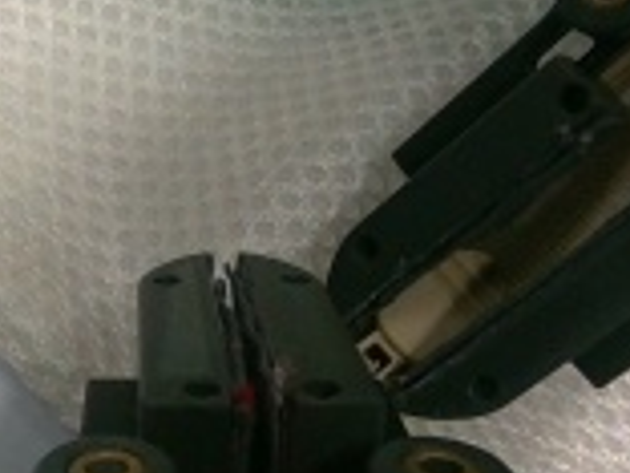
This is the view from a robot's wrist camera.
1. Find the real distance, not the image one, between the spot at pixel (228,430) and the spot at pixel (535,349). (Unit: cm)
Just about 4.6 cm.
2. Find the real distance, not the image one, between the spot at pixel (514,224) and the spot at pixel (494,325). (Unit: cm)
Just about 1.3 cm.
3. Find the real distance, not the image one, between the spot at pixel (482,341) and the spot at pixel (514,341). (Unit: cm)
Just about 0.3 cm.
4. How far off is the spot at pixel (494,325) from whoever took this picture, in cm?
The spot at pixel (494,325) sits about 10.7 cm away.
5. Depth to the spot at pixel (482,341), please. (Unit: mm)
About 107 mm from the camera.
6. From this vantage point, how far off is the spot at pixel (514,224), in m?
I'd say 0.113 m.
